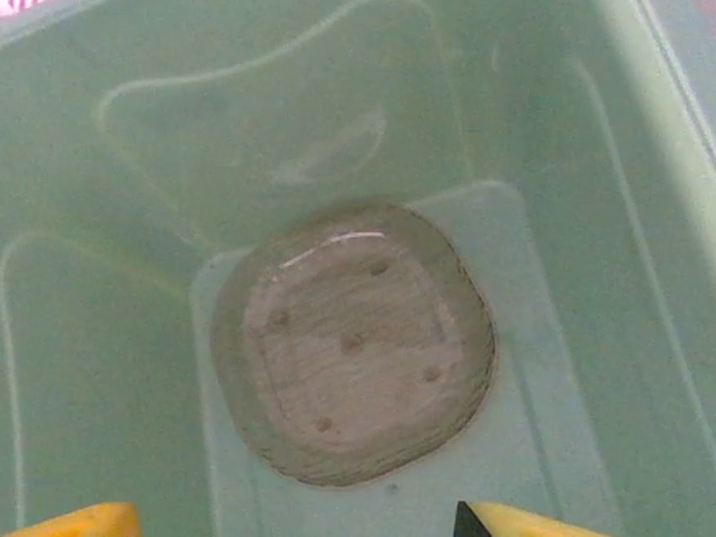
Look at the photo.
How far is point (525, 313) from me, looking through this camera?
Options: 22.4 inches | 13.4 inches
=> 13.4 inches
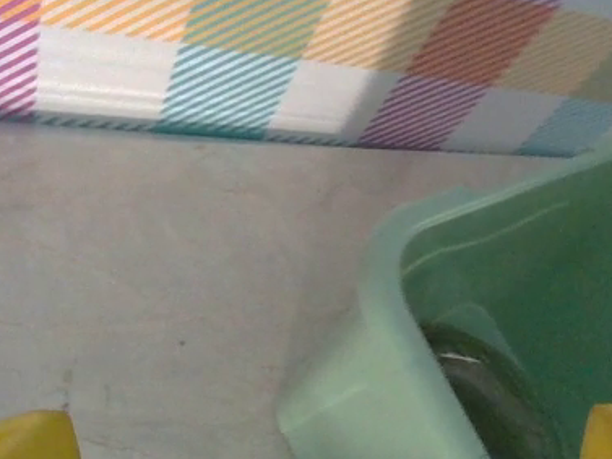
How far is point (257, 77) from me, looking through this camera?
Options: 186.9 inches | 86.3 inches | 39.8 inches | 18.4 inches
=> 18.4 inches
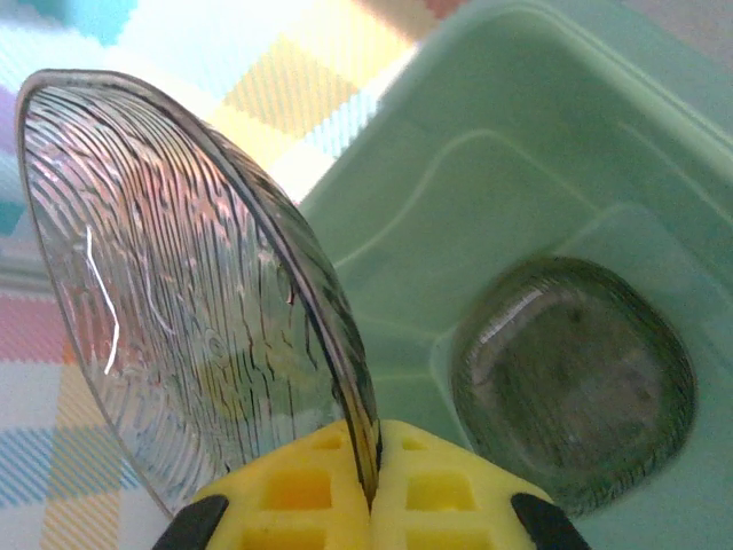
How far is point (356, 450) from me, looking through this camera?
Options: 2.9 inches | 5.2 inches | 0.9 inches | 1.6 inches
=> 2.9 inches
